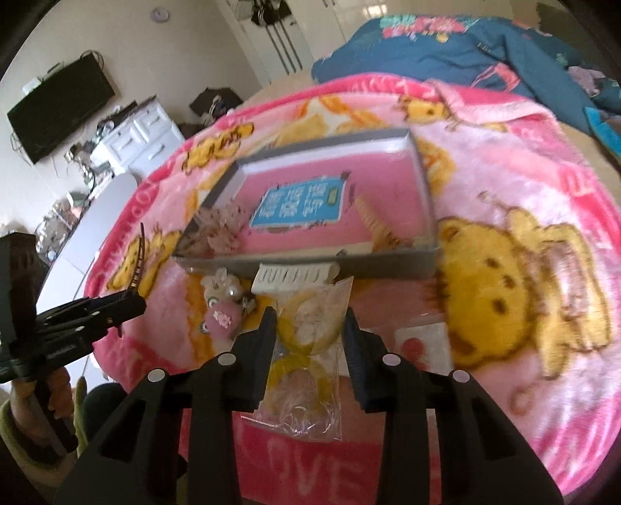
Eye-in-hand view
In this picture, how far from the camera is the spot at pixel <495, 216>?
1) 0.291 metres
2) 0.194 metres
2)
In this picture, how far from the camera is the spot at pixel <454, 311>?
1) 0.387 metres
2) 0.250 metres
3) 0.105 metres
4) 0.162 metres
4)
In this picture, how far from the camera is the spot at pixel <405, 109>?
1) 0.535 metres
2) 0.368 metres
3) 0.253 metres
2)
